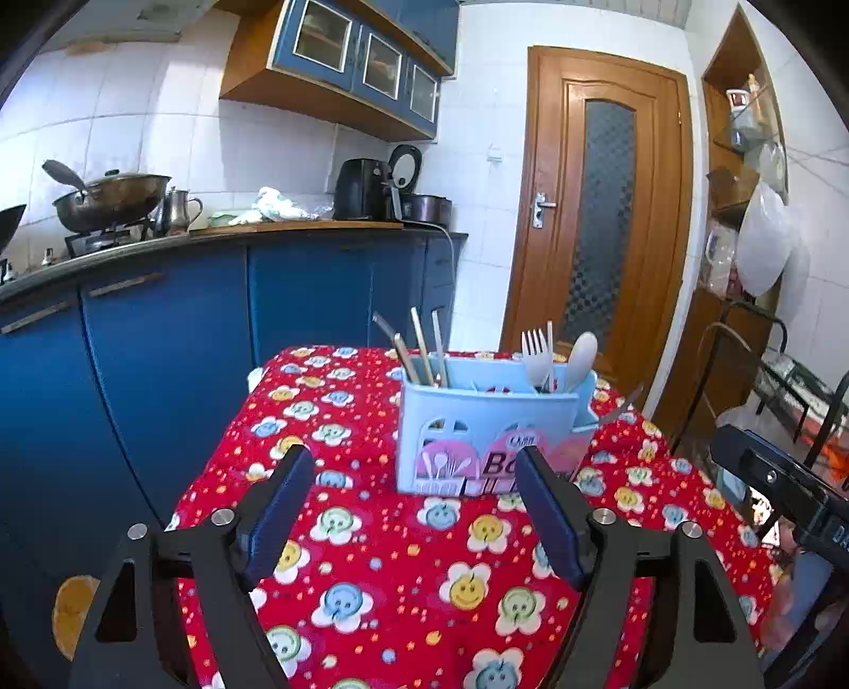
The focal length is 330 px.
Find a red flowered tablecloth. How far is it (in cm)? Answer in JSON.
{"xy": [404, 573], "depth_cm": 20.0}
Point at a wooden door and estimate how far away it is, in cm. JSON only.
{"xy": [600, 212], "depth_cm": 125.2}
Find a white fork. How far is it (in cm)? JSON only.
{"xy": [535, 350], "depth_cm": 29.9}
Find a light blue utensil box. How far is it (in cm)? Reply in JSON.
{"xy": [478, 430], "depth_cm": 25.3}
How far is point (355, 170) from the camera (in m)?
1.151
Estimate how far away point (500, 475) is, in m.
0.275
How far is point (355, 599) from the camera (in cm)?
17.6
